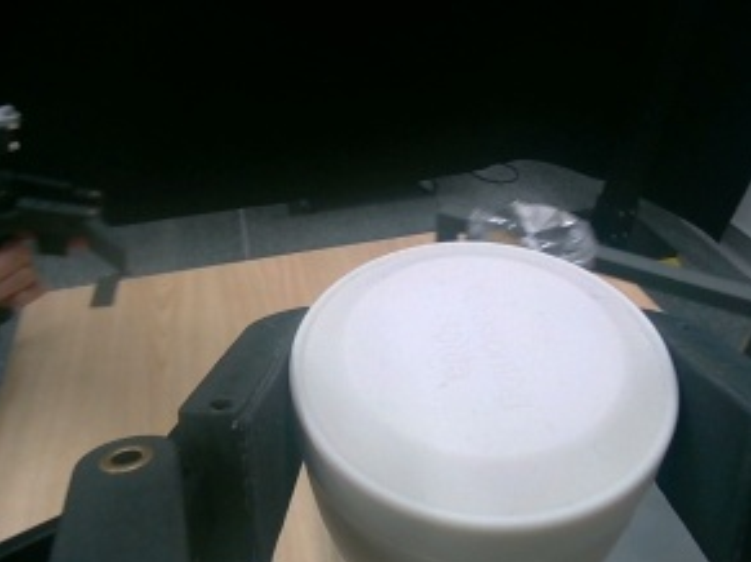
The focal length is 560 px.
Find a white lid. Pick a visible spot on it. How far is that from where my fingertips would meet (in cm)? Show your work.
Where the fingertips would meet: pixel (464, 341), depth ≈ 11.2 cm
White lid: pixel (486, 398), depth ≈ 7.7 cm
Ahead = object depth − fingertip depth = 7.7 − 11.2 = -3.5 cm
Right of the fingertips ≈ 0.0 cm
Down from the fingertips ≈ 0.6 cm
Total distance = √(ahead² + right² + down²) = √((-3.5)² + 0.0² + 0.6²) = 3.6 cm
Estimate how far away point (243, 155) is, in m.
1.58
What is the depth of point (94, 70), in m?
1.34
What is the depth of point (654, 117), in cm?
159.3
